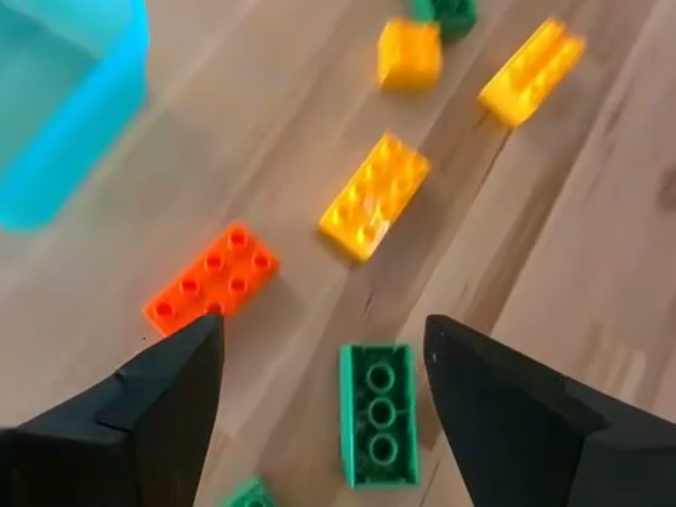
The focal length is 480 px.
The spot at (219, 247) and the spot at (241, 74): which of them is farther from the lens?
The spot at (241, 74).
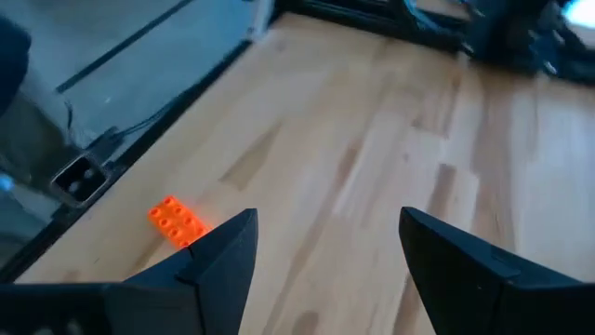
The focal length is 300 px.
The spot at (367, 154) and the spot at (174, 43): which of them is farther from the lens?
The spot at (174, 43).
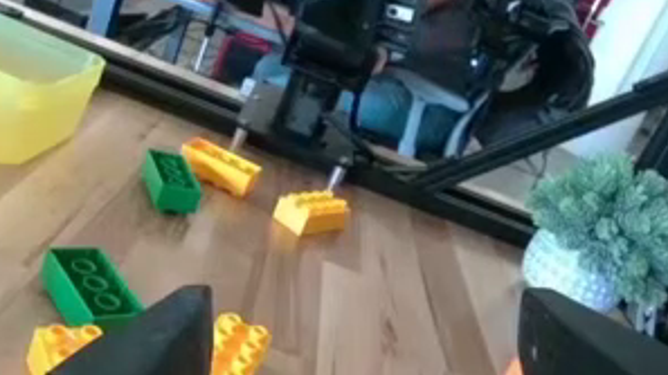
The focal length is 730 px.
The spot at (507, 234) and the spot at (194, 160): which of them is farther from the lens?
The spot at (507, 234).
